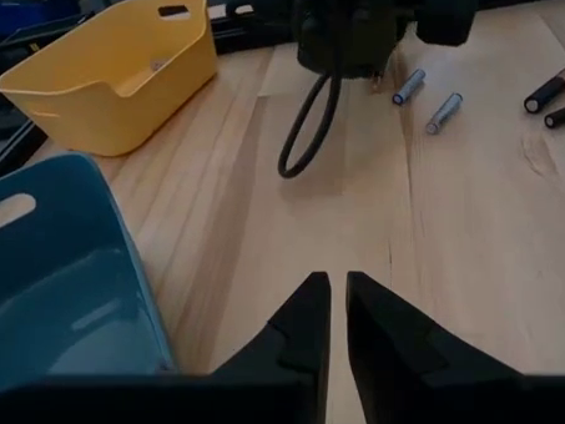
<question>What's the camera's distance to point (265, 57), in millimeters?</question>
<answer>470 mm.</answer>
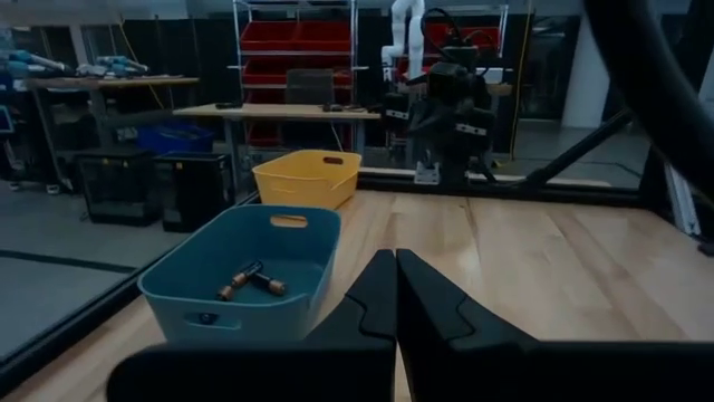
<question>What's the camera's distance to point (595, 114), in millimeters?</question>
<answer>4622 mm.</answer>
